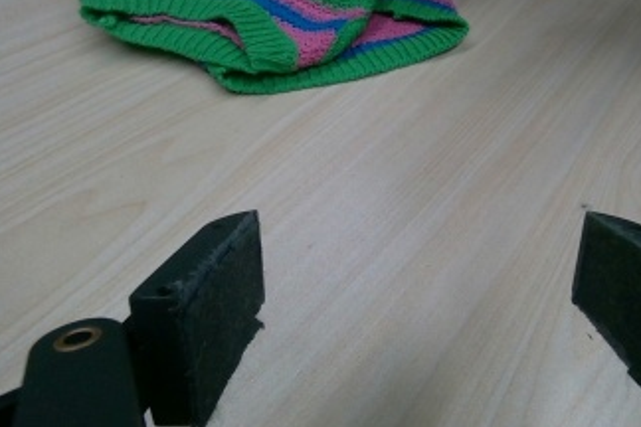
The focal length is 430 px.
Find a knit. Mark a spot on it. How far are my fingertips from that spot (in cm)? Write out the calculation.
Where the fingertips would meet: at (420, 234), depth ≈ 11.2 cm
Knit: at (281, 30), depth ≈ 22.1 cm
Forward = object depth - fingertip depth = 22.1 - 11.2 = 10.9 cm
Right of the fingertips ≈ -6.1 cm
Down from the fingertips ≈ -9.9 cm
Distance = √(forward² + right² + down²) = √(10.9² + (-6.1)² + (-9.9)²) = 15.9 cm
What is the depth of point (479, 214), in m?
0.18
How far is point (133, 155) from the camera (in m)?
0.19
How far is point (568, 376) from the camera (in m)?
0.14
